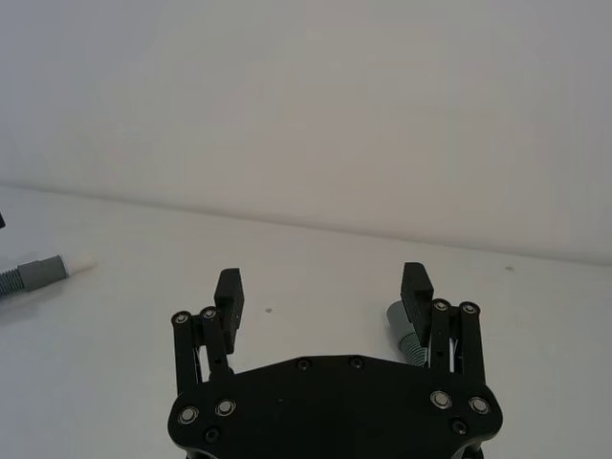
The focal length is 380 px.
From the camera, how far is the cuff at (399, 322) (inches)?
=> Looks like 12.6 inches.
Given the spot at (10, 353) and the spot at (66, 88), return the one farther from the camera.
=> Looks like the spot at (66, 88).
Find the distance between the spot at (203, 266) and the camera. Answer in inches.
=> Roughly 16.1 inches from the viewpoint.
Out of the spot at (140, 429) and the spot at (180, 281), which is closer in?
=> The spot at (140, 429) is closer.
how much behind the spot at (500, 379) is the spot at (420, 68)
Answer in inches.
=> My estimate is 2.9 inches.
